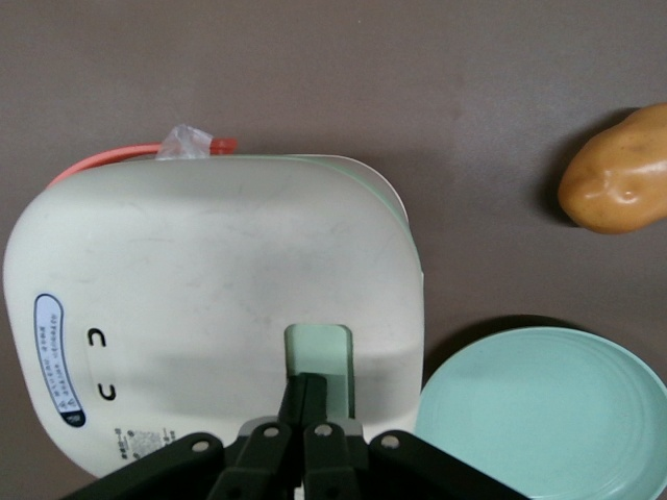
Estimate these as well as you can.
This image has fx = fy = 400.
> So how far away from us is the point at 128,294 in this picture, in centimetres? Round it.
16 cm
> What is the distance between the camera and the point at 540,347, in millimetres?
311 mm
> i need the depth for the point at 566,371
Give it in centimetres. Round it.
31 cm
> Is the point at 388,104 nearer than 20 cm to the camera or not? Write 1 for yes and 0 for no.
0
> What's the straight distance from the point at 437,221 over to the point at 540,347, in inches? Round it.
5 in
